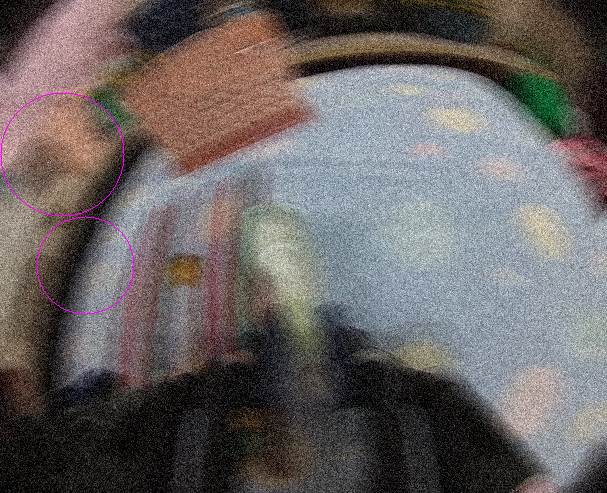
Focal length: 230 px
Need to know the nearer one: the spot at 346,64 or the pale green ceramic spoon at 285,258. the pale green ceramic spoon at 285,258
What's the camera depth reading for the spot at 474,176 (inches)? 5.5 in
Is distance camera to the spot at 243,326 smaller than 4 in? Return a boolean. false
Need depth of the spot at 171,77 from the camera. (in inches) 6.1 in
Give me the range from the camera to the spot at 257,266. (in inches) 5.6 in
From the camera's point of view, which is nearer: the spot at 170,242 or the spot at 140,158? the spot at 170,242
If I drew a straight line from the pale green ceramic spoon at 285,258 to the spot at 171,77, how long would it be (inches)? 8.6 in
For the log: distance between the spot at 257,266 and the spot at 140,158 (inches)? 23.6 in
